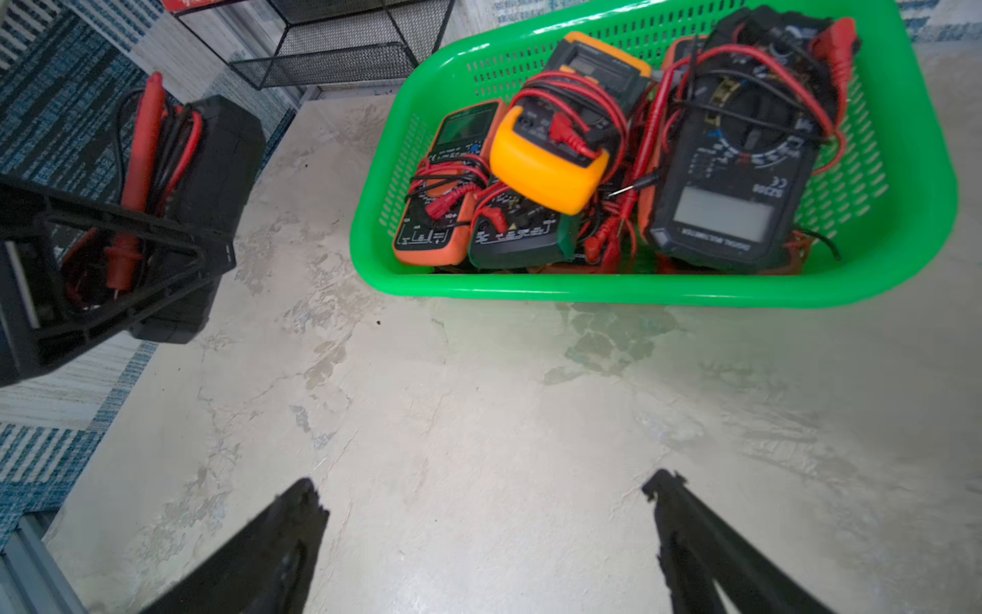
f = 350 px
Need the left-right offset of the black multimeter at pixel (741, 167) wrt the fingertips. Answer in cm. Round it. right 13 centimetres
Along the gripper's pointing direction, how far is the fingertip plane from the black multimeter at pixel (741, 167)? Answer in cm. Round it. 13 centimetres
Estimate the sideways and vertical offset of the green basket at pixel (881, 203) from the gripper's line of sight. Answer in cm. Round it. right 22 centimetres / up 5 centimetres
In the wrist cam, what up/down offset separates the end effector's pointing axis from the black multimeter at pixel (741, 167)? Answer in cm. Round it. up 7 centimetres
